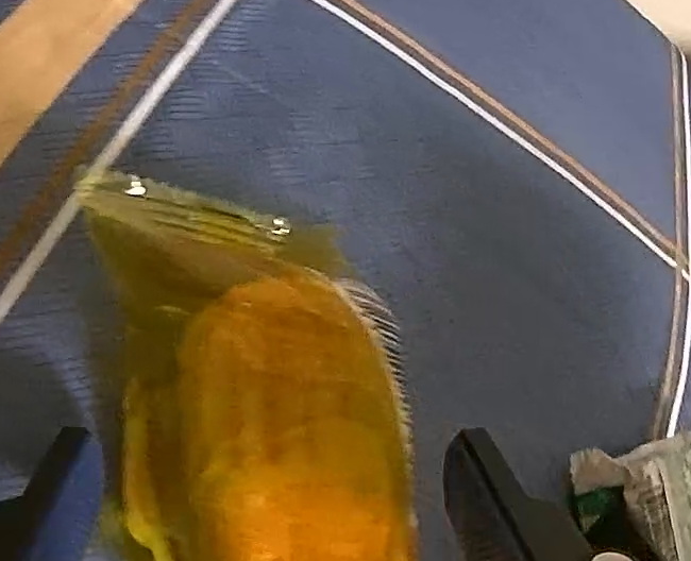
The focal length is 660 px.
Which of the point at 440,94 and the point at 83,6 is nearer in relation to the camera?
the point at 83,6

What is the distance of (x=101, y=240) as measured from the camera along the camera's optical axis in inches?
5.39

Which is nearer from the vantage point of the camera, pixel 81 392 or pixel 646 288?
pixel 81 392

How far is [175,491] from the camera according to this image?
119 mm

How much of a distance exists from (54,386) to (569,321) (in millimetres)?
150

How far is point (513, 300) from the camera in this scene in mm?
189

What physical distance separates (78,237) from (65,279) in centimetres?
1.1

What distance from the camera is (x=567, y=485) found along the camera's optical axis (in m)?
0.178

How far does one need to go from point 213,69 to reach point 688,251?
0.663 ft

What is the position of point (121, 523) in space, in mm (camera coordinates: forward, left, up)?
(120, 44, -49)

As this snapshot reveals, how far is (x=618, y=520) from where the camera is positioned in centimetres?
16.5

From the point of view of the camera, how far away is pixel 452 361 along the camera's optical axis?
0.564ft

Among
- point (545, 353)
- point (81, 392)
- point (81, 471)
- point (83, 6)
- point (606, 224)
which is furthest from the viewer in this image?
point (606, 224)

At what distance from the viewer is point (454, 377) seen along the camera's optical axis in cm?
17.1

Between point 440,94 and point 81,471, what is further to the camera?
point 440,94

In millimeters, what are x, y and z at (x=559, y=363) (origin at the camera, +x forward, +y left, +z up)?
(190, -65, -25)

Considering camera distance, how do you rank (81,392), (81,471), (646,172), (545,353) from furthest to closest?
(646,172) → (545,353) → (81,392) → (81,471)

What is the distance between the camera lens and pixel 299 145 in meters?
0.172

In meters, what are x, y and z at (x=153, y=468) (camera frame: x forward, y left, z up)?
(0.121, 0.037, -0.037)

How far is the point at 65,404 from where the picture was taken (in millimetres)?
124

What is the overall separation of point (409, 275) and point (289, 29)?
0.268 feet

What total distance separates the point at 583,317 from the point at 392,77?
97mm

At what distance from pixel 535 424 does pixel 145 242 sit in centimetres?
11.8
